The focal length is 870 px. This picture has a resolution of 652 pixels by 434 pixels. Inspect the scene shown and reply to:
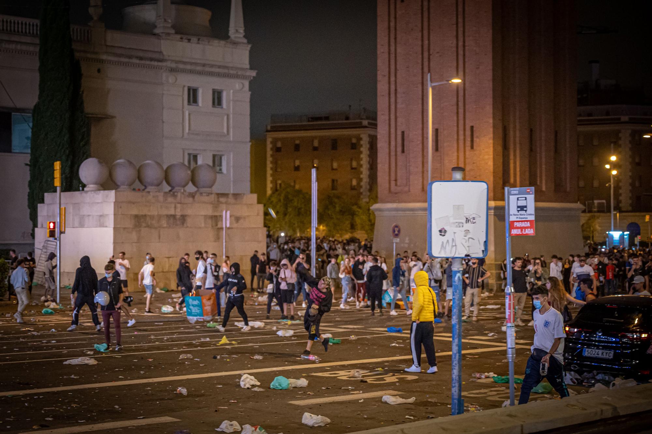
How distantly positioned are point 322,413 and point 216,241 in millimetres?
25789

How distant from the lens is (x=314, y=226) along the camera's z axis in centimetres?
2689

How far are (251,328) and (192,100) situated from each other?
3480cm

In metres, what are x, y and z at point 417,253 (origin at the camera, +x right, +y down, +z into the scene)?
(4.24, 1.71, 40.09)

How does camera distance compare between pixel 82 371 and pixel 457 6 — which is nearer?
pixel 82 371

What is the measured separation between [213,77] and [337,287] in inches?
808

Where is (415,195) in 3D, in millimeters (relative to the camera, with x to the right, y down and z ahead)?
(4316, -1057, 41906)

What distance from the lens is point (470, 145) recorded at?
40.2 metres

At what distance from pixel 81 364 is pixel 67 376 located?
1.32m

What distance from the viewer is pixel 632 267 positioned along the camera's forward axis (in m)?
27.9

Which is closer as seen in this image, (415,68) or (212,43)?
(415,68)

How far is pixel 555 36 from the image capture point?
43500 millimetres

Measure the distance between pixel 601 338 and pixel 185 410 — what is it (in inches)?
253

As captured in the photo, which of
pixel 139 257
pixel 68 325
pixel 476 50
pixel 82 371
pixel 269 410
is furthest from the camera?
pixel 476 50

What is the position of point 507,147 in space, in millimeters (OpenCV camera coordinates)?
(8602, -3286, 40969)

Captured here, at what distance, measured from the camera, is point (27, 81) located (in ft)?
154

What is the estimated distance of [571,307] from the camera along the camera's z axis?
28.7 metres

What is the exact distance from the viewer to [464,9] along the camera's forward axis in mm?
40438

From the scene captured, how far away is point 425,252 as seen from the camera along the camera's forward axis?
1533 inches

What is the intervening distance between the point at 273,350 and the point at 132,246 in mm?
17361

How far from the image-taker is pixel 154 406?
11.6 m

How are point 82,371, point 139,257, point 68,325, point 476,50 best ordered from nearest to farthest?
point 82,371, point 68,325, point 139,257, point 476,50

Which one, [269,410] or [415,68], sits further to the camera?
[415,68]
